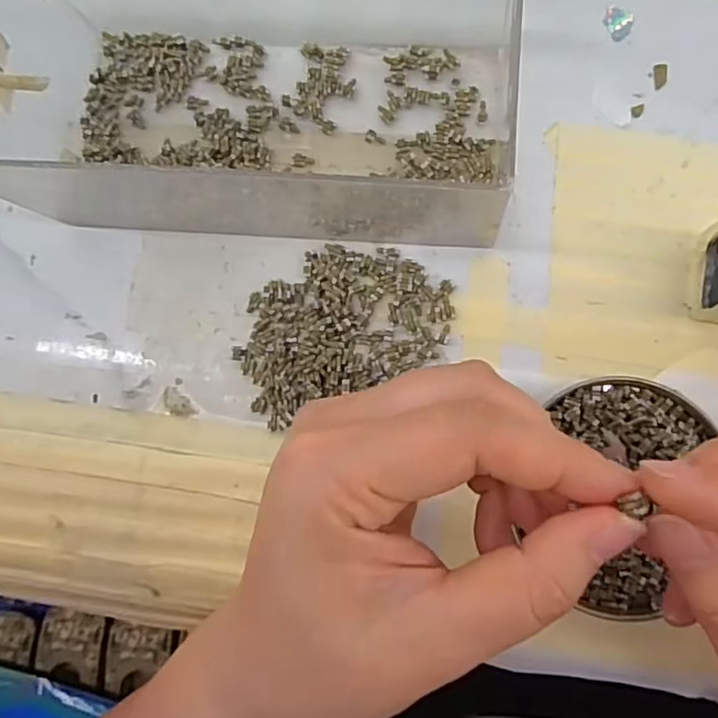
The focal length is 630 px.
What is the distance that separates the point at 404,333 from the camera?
0.777 ft

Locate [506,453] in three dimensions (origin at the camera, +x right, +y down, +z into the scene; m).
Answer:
(0.035, 0.022, 0.146)

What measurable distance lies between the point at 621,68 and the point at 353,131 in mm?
112

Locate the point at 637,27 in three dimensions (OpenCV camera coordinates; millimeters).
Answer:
(115, -137, 233)

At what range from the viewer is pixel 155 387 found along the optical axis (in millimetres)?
256

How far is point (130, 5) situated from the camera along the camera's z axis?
266 mm

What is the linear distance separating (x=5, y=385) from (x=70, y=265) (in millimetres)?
52

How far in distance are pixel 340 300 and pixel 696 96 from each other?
163 mm

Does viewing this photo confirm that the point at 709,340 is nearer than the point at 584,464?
No

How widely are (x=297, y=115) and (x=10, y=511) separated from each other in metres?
0.183

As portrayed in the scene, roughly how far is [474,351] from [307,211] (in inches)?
3.35

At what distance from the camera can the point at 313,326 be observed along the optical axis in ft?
0.788

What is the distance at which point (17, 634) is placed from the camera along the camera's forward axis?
548 mm

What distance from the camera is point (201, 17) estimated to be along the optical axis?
26.5 centimetres

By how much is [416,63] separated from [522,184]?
0.213 ft

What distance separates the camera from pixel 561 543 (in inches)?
5.77

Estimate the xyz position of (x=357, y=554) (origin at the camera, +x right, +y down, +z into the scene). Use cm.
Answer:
(0.1, 4.5, 15.3)

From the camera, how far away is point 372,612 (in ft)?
0.506

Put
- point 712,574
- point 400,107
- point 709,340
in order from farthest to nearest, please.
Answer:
point 400,107
point 709,340
point 712,574

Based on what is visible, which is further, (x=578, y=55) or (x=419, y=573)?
(x=578, y=55)

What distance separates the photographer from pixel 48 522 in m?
0.250

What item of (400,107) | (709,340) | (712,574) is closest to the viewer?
(712,574)
